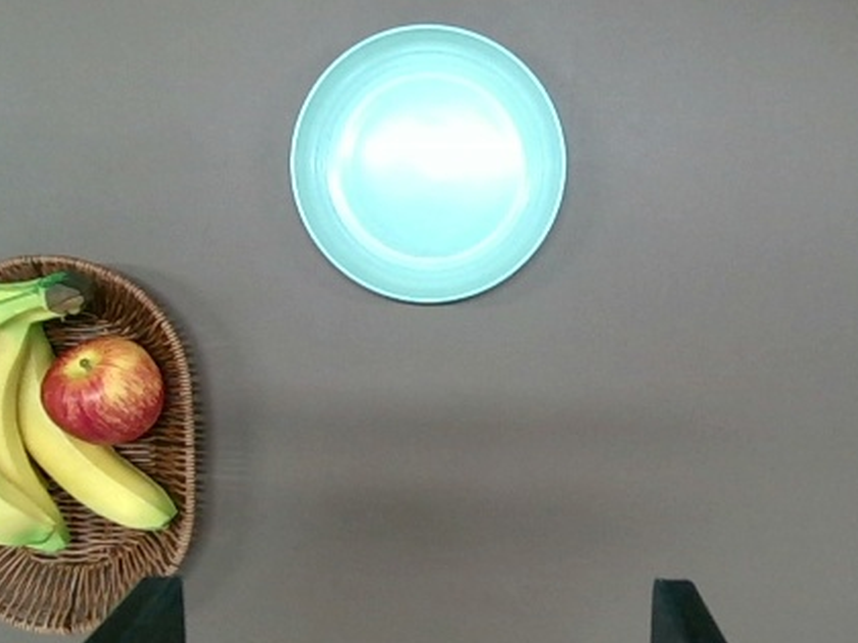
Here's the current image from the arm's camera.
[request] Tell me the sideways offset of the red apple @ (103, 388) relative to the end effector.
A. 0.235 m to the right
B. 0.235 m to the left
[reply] B
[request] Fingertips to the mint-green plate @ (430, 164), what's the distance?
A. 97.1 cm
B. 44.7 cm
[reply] B
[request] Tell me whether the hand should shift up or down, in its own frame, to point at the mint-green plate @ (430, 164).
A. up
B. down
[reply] A
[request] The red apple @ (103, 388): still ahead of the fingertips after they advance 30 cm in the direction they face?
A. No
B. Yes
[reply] B
